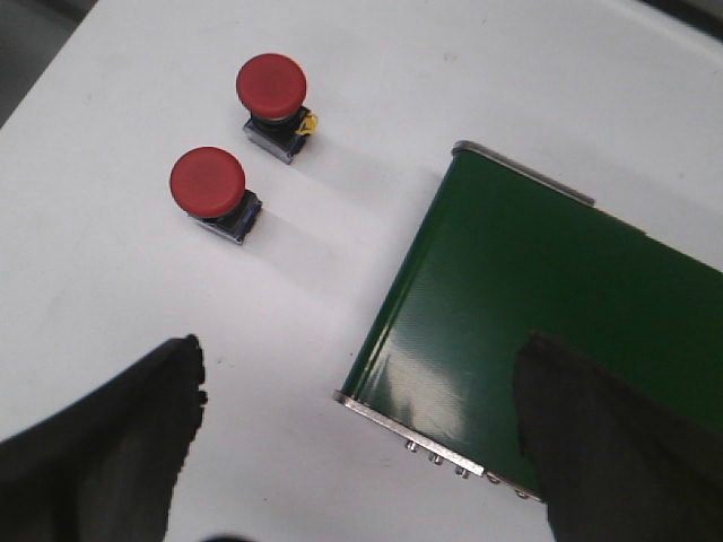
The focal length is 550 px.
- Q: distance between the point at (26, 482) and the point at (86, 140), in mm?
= 351
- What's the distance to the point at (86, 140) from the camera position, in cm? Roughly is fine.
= 37
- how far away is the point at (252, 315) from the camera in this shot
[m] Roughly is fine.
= 0.35
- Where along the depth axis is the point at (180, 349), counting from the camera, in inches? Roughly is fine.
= 4
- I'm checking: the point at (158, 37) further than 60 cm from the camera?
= No.
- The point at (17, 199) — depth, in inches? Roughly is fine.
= 14
